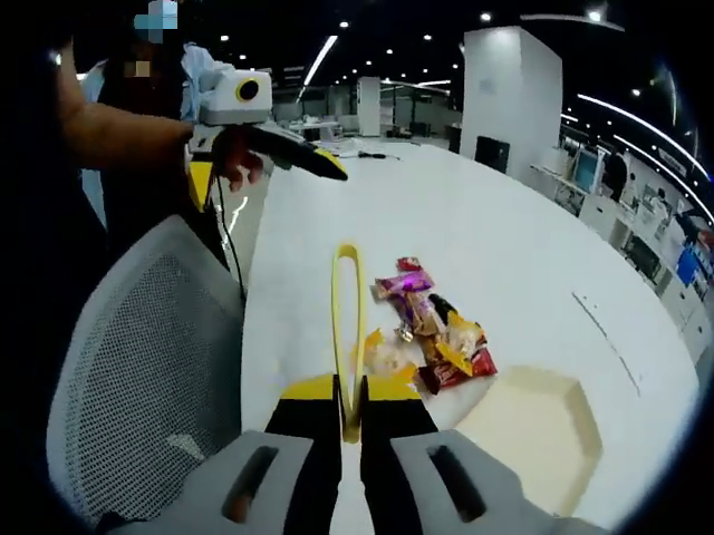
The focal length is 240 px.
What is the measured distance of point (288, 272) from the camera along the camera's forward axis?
1.236 feet

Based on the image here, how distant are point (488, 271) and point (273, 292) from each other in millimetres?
364

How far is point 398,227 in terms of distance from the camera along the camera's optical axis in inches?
19.32

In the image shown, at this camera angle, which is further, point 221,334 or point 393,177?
point 393,177

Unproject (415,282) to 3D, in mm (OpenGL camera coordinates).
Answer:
(90, -15, -331)

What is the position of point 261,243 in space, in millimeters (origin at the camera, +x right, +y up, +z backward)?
(-184, 57, -448)

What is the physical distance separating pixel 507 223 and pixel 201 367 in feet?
2.352

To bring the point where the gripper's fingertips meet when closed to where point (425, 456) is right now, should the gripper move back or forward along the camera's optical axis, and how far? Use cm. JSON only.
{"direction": "back", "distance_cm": 8.0}

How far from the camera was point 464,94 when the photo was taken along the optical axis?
226.2cm

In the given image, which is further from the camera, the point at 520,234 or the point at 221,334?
the point at 520,234

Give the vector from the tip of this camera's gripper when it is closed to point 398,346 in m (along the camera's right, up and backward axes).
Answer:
(0.043, -0.033, -0.140)

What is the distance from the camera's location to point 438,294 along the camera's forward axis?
334 millimetres

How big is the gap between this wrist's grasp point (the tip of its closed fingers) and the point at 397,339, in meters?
0.156

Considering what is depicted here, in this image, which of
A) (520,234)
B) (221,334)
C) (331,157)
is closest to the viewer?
(331,157)

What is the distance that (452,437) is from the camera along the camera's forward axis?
53mm

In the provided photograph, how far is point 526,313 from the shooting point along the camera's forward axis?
0.961ft

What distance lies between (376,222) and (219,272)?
0.340 metres

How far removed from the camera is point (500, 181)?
2.956 ft

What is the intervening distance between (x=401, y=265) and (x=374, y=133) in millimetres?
6101

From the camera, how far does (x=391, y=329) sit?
0.288m

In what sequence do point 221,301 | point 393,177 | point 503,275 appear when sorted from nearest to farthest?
point 221,301, point 503,275, point 393,177

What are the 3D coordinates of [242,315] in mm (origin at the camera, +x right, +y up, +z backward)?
(-165, -66, -321)

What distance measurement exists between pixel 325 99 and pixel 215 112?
21.960 ft

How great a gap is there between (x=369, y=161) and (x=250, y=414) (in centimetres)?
107.7

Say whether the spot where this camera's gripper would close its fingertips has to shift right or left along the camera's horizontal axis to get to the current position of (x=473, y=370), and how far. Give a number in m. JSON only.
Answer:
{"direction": "right", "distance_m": 0.122}

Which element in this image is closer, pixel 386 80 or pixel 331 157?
pixel 331 157

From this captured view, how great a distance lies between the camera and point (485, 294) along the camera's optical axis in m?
0.330
